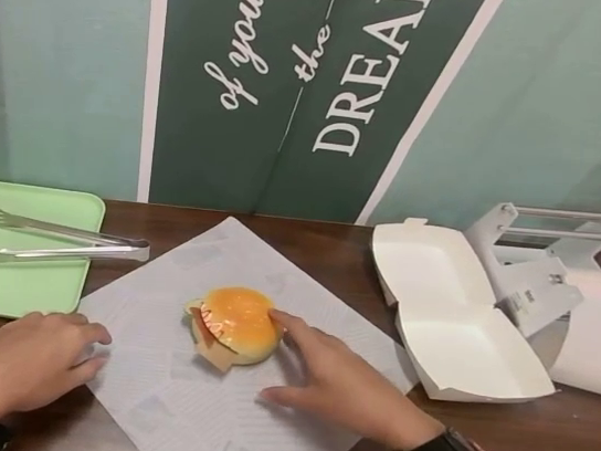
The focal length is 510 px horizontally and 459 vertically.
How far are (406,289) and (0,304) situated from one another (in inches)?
18.05

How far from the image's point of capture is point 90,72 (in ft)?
1.681

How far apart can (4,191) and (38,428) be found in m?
0.339

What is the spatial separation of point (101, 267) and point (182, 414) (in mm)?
205

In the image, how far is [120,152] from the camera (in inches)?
23.76

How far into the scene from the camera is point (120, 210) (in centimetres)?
64.4

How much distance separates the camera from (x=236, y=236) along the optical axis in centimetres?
67.1

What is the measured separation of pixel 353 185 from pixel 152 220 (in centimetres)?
26.2

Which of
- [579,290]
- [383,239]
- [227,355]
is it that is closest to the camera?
[227,355]

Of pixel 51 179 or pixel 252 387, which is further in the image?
pixel 51 179

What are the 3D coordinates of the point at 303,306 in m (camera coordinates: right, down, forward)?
(0.002, 0.103, 0.613)

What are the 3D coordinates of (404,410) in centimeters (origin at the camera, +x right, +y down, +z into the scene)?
(7.6, 15.7, 43.1)

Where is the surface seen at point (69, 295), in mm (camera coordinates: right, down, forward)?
(-251, 86, 522)

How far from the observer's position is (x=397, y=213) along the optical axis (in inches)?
29.17

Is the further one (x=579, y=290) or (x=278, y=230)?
(x=278, y=230)

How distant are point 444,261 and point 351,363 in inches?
10.96

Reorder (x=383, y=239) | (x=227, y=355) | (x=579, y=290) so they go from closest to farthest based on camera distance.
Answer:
(x=227, y=355)
(x=579, y=290)
(x=383, y=239)

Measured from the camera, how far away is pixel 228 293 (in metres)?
0.548

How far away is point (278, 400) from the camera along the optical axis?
18.80 inches

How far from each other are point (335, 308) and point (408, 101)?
0.266m

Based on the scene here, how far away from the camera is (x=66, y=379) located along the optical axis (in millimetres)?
378

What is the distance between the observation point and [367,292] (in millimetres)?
663
